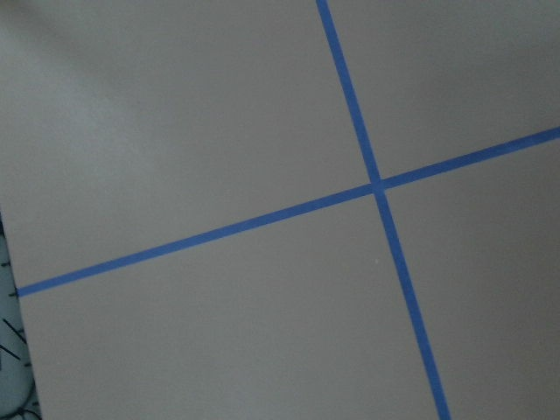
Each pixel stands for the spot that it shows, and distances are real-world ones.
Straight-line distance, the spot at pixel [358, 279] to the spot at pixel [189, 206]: 0.17 m.
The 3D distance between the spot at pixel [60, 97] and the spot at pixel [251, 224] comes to 0.23 m.
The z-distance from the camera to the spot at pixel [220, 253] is 0.39 m.
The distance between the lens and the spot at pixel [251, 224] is 0.39 m.
